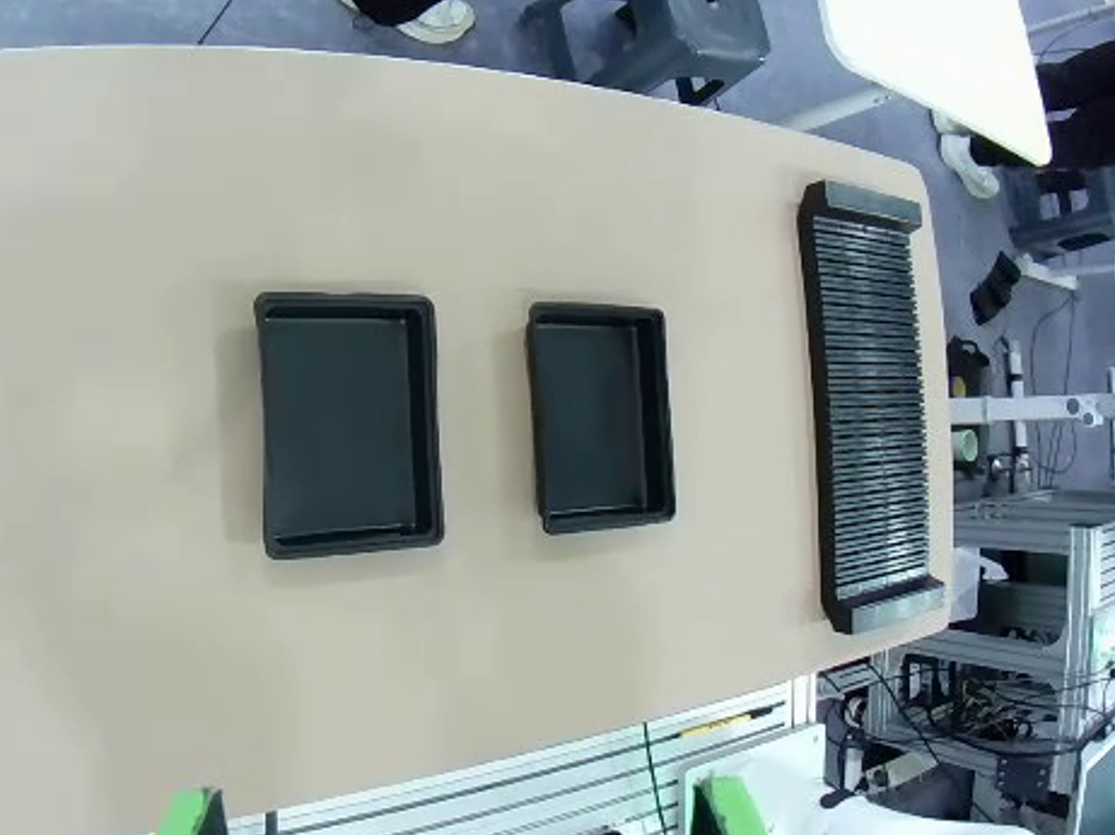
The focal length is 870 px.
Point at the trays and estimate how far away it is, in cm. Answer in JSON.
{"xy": [348, 423], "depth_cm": 65.3}
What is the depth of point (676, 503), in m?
0.792
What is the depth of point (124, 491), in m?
0.586
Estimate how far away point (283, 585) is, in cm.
64.1
